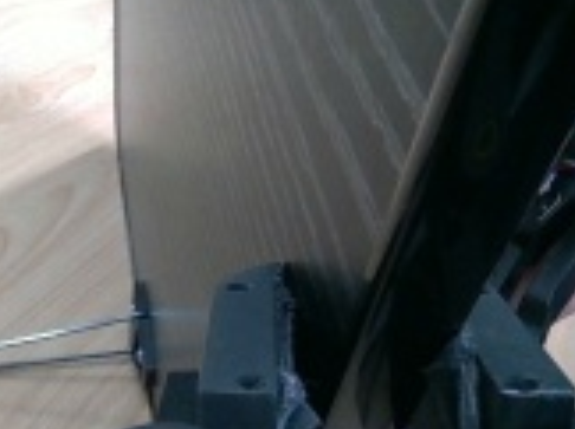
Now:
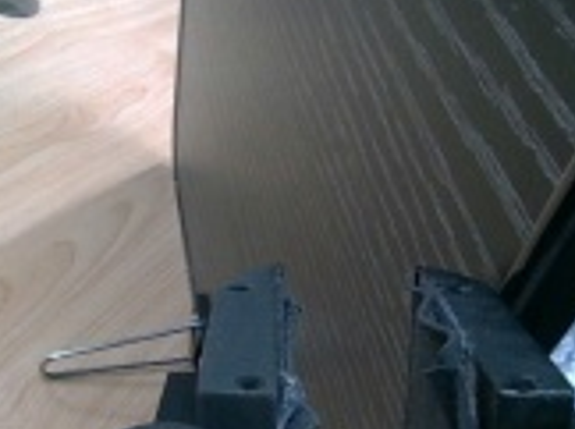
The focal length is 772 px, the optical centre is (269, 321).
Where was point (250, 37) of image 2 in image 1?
[168, 3]
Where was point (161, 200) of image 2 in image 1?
[105, 183]
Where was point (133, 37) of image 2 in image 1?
[82, 13]
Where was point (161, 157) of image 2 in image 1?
[106, 138]
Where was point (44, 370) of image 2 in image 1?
out of view
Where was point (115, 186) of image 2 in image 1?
[56, 169]
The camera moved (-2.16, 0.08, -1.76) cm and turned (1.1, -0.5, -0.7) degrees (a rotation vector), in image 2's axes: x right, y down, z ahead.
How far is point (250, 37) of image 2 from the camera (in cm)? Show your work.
In image 1: (168, 3)
Lens distortion: small
Corrected for the turn = (168, 3) rotated by (-1.1, 0.5, 0.7) degrees = (179, 19)
Parallax in x = 179 - 250 = -71 px
Pixels from centre = 179 - 269 = -90 px
Depth = (focal length * move right - pixels from centre * move ahead) / parallax = (772 * (-2.16) - (-90) * (-1.76)) / (-71) = (-1667.52 - 158.4) / (-71) = -1825.92 / (-71) = 25.7 cm
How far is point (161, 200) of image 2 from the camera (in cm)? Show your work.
In image 1: (105, 183)
Lens distortion: small
Corrected for the turn = (105, 183) rotated by (-1.1, 0.5, 0.7) degrees = (114, 197)
Parallax in x = 114 - 161 = -47 px
Pixels from centre = 114 - 269 = -155 px
Depth = (focal length * move right - pixels from centre * move ahead) / parallax = (772 * (-2.16) - (-155) * (-1.76)) / (-47) = (-1667.52 - 272.8) / (-47) = -1940.32 / (-47) = 41.3 cm
